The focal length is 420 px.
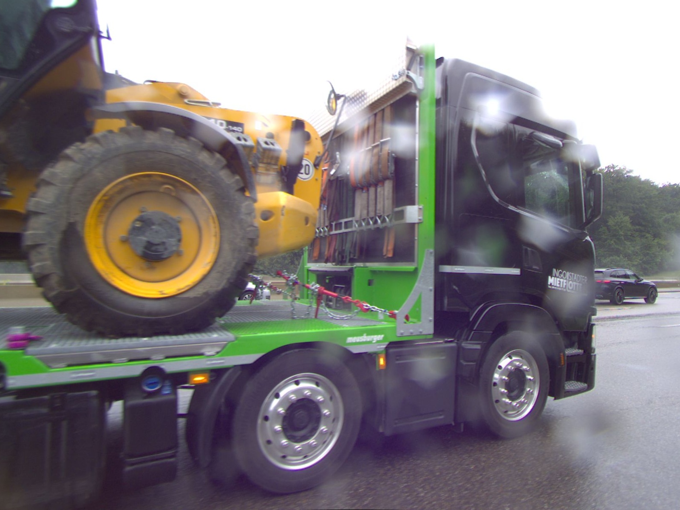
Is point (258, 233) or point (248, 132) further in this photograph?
point (248, 132)

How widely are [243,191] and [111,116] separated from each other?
2.98ft

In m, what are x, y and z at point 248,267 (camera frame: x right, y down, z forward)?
(-0.70, 0.09, 3.23)

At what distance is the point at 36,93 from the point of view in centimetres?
278

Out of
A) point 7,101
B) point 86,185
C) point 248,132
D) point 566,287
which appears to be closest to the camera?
point 86,185

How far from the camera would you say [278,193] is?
3.59 metres

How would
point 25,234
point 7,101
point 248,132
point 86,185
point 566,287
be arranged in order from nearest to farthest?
point 25,234
point 86,185
point 7,101
point 248,132
point 566,287

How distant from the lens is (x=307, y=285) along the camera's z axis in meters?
4.33

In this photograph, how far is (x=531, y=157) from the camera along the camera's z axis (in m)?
4.14

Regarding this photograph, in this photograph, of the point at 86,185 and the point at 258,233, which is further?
the point at 258,233

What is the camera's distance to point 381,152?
10.6 ft

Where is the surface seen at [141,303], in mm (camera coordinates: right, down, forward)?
(-1118, 264, 2412)

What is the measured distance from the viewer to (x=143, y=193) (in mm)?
2510

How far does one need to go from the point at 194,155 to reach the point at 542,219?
3073mm

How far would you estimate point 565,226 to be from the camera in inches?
158

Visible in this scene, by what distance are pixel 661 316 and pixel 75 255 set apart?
14568 mm

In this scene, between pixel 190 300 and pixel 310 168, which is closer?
pixel 190 300

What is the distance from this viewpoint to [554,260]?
3.81 metres

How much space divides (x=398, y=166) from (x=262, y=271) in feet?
4.12

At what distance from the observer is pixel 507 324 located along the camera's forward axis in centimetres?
395

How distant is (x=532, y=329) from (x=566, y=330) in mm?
567

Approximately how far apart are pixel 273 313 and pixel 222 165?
3.92ft

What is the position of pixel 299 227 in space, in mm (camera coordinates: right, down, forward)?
(-445, -292, 4661)
